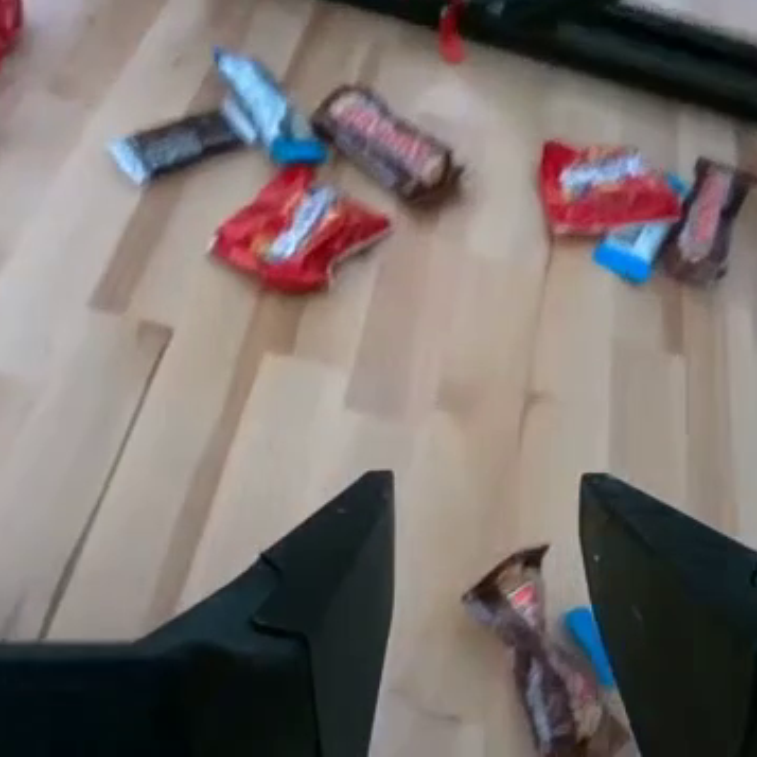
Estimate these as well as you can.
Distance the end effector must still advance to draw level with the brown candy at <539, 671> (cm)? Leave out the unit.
12.1
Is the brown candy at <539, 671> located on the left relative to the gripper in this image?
no
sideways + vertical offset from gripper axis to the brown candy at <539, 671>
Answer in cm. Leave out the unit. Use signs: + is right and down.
(3.4, 14.6)
